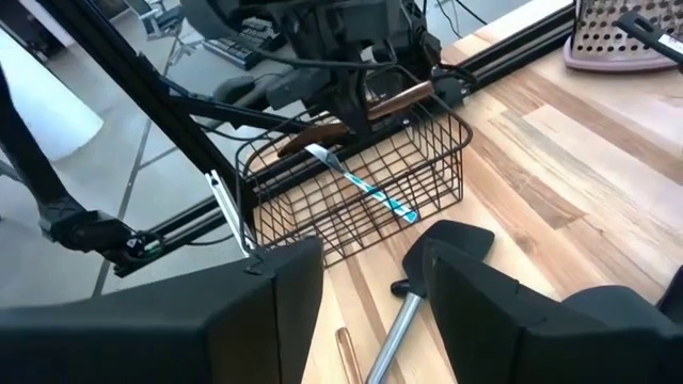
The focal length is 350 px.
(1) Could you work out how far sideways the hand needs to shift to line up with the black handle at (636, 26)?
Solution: Just about 10.6 inches right.
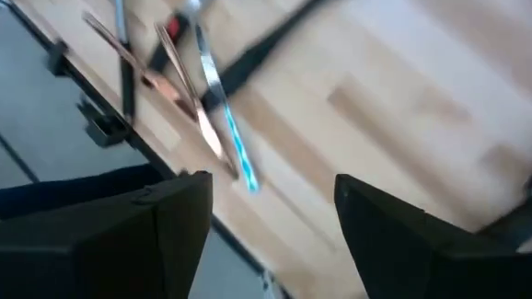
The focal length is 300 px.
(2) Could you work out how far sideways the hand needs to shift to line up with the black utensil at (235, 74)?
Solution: Just about 1.1 inches left.
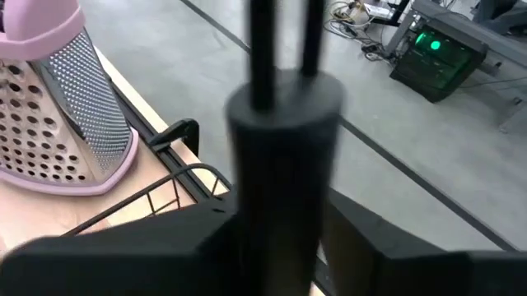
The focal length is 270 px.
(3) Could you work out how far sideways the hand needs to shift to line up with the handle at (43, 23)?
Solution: Just about 6.9 inches left.
